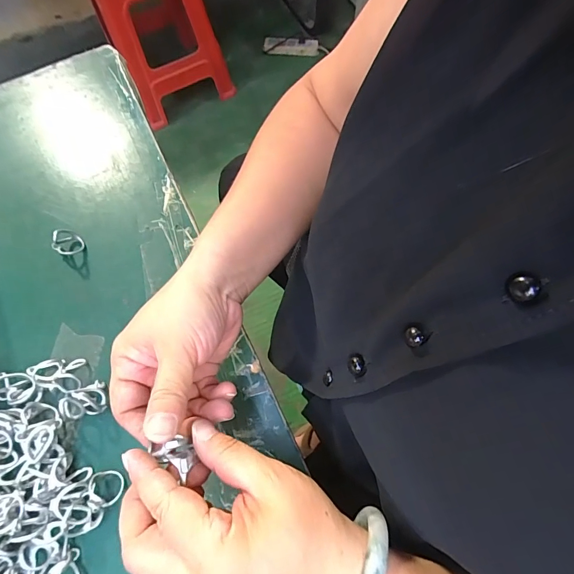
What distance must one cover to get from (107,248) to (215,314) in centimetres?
18.6

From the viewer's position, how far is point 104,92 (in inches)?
17.15

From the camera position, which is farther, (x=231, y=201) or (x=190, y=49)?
(x=190, y=49)

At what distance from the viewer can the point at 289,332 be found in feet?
1.10

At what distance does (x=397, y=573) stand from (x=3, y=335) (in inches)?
14.02

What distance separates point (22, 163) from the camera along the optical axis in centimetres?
39.5

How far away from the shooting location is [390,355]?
0.18 meters

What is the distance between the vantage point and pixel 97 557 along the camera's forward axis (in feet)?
0.85

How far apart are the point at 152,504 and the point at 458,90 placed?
240mm

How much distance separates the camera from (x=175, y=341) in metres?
0.21

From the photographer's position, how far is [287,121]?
0.30 metres

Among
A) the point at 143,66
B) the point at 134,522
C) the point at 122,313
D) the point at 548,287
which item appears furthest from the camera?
the point at 143,66

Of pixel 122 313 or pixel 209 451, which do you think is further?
pixel 122 313

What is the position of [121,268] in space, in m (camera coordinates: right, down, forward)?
(-0.157, -0.018, 0.343)

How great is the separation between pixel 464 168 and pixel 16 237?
16.00 inches

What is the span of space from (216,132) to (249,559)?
1.43 meters

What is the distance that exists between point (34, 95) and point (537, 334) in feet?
1.83

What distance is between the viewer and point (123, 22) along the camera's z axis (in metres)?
1.11

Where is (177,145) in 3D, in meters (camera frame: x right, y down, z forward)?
(-0.403, -0.522, 1.324)

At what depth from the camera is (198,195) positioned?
4.116ft

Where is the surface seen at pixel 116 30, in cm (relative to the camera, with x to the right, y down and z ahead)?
(-52.4, -78.7, 110.4)

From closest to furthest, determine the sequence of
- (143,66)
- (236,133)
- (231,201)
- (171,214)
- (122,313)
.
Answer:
(231,201), (122,313), (171,214), (143,66), (236,133)

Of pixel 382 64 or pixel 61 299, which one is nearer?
pixel 382 64
